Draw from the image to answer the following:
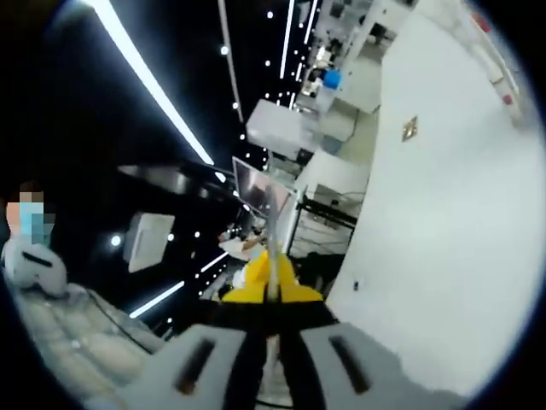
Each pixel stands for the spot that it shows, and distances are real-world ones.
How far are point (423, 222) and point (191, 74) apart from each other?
305.2 centimetres

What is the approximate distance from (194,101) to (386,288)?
3.24 m

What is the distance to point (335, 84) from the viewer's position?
2.24 metres

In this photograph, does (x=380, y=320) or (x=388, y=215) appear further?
(x=388, y=215)

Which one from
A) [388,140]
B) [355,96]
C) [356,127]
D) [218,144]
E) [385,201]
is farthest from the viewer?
[218,144]

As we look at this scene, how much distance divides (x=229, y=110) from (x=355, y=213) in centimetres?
342.7

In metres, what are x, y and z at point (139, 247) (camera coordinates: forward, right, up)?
(1.954, -1.893, -0.621)

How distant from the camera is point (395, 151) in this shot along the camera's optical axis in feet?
1.26

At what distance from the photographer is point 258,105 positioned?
4416 millimetres

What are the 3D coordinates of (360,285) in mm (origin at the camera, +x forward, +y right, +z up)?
(332, 193, -182)

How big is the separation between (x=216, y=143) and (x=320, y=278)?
3.58 meters

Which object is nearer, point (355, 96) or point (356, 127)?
point (355, 96)

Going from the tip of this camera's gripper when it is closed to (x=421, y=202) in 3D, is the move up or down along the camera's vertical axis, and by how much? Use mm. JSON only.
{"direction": "up", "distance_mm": 58}

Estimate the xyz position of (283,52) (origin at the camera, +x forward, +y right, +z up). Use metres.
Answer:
(3.934, 0.317, 4.533)

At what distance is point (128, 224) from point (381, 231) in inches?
114.32

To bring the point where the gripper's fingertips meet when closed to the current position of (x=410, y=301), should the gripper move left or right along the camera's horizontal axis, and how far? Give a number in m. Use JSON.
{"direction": "right", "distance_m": 0.196}

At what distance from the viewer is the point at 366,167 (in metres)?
2.17

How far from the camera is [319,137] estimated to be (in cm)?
397.7

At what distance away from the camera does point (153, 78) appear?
3.755 ft

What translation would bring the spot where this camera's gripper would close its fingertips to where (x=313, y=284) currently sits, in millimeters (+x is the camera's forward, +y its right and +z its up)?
(1221, 324, -612)

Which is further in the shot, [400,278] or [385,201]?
[385,201]

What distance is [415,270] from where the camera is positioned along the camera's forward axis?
7.95 inches

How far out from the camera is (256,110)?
14.402 ft

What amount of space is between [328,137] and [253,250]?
3075 mm

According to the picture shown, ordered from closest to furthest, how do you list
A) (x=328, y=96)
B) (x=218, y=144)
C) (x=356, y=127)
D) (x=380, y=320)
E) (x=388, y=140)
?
(x=380, y=320)
(x=388, y=140)
(x=328, y=96)
(x=356, y=127)
(x=218, y=144)

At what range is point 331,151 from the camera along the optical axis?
4045 millimetres

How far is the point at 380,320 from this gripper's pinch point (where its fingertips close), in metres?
0.24
